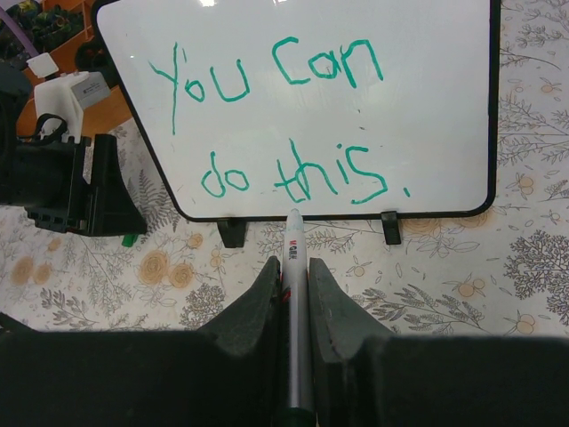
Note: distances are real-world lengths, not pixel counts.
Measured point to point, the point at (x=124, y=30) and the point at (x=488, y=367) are 35.3 centimeters apart.
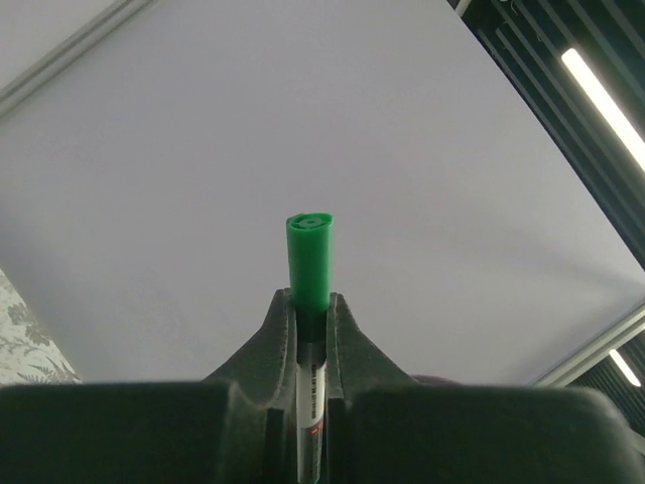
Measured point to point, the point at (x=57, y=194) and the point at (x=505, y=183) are 85.0 centimeters apart.
